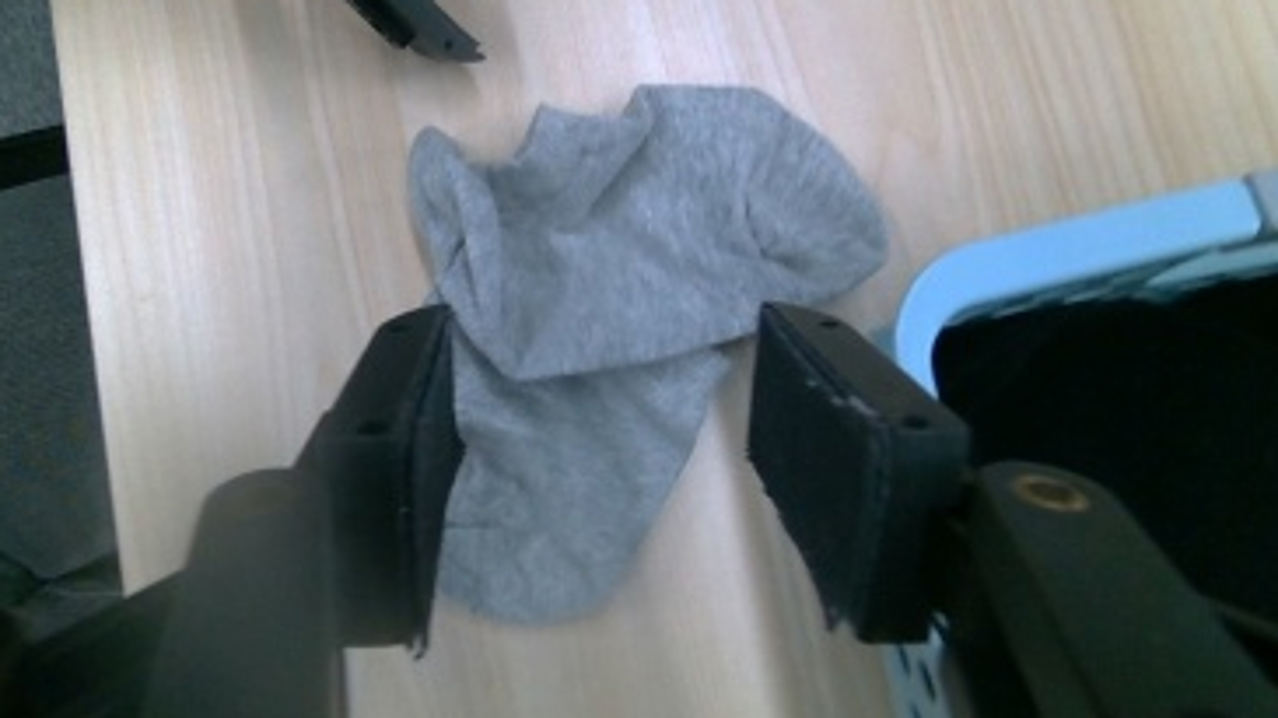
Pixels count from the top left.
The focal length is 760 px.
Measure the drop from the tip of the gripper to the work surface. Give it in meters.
0.108 m.
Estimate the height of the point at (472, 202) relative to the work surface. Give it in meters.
0.022 m.
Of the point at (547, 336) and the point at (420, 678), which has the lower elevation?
The point at (420, 678).
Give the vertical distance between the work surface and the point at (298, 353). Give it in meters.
0.000 m.
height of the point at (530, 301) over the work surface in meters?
0.024 m.
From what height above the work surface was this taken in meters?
0.221 m.
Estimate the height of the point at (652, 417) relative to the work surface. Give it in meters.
0.020 m.
